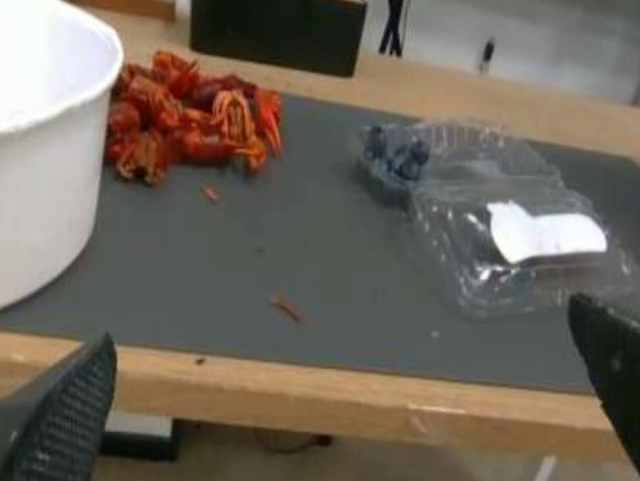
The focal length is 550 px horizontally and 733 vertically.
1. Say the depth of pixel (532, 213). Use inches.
~18.4 inches
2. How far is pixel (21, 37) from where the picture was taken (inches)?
~15.4 inches
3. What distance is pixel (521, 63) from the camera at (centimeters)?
~329.8 centimeters
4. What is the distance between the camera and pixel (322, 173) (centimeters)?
~51.3 centimeters
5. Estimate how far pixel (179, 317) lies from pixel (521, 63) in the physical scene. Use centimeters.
~333.0 centimeters
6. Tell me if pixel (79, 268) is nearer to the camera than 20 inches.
Yes
